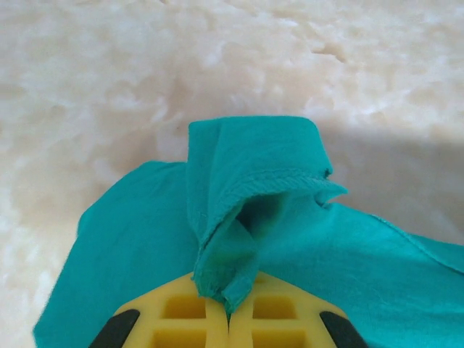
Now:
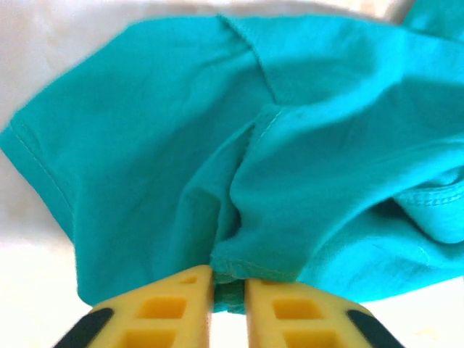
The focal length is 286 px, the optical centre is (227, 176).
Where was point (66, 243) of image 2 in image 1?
out of view
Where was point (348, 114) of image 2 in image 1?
out of view
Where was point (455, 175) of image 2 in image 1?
out of view
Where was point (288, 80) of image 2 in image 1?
out of view
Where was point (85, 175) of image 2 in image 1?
out of view
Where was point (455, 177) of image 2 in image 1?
out of view
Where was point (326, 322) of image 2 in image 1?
on the gripper
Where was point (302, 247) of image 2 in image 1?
moved
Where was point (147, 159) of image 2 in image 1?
out of view
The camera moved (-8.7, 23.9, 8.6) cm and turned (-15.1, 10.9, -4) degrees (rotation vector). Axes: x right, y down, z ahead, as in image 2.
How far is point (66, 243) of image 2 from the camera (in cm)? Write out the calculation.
Match in image 1: out of view, so can't triangulate
Estimated depth ~ 12.9 cm
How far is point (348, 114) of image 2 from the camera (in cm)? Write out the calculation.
Match in image 1: out of view, so can't triangulate
Estimated depth ~ 13.2 cm
